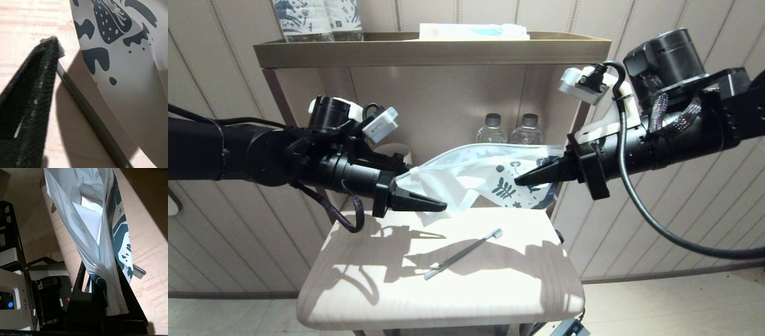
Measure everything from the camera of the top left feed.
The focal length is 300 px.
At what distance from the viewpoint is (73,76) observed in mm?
278

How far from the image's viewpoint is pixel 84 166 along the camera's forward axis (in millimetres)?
238

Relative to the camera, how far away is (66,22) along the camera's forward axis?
0.315 metres

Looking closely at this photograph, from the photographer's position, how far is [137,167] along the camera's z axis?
0.795ft

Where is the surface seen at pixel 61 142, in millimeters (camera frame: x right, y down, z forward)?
(-18, 46, 247)

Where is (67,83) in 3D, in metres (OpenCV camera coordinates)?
(-0.014, -0.001, 0.270)

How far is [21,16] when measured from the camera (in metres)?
0.318

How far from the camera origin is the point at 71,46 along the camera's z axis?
298 mm

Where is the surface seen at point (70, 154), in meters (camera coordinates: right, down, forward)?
(-0.010, 0.055, 0.242)

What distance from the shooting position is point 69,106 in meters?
0.263

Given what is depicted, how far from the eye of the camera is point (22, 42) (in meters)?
0.302

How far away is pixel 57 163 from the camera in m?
0.237

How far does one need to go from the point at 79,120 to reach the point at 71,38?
9.0 cm
